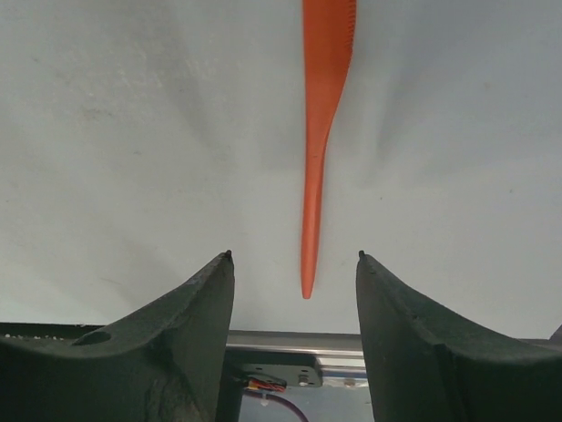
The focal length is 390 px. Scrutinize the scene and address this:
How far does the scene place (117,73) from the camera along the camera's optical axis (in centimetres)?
13.0

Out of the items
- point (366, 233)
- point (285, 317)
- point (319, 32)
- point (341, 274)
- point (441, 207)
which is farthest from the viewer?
point (285, 317)

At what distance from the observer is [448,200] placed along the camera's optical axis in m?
0.158

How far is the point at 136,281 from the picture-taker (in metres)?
0.260

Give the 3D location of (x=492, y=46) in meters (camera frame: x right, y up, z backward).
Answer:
(0.058, 0.045, -0.105)

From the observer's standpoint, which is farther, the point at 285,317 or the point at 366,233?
the point at 285,317

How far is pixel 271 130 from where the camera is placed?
14.1 centimetres

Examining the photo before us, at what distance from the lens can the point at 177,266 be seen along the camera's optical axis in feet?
0.770

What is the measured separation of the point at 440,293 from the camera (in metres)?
0.223

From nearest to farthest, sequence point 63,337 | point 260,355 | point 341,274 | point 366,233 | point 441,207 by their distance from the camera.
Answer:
point 441,207
point 366,233
point 341,274
point 260,355
point 63,337

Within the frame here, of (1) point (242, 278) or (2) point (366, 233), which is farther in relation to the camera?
(1) point (242, 278)

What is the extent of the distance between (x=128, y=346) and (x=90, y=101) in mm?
106

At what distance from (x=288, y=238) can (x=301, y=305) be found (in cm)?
8.1

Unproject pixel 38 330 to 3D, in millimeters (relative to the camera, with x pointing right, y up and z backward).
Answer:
(-227, -112, -375)

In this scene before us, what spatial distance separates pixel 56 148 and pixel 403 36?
0.456 feet

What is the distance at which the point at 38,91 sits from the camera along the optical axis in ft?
0.460

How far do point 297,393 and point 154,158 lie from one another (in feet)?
1.174

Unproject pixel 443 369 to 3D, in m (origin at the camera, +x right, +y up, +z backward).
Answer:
(0.025, -0.024, -0.059)

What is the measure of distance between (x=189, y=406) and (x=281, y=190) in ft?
0.320

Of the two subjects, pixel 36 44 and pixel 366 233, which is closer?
pixel 36 44

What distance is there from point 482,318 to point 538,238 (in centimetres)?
9.3

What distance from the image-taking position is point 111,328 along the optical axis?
81 millimetres

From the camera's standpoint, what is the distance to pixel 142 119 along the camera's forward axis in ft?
0.473
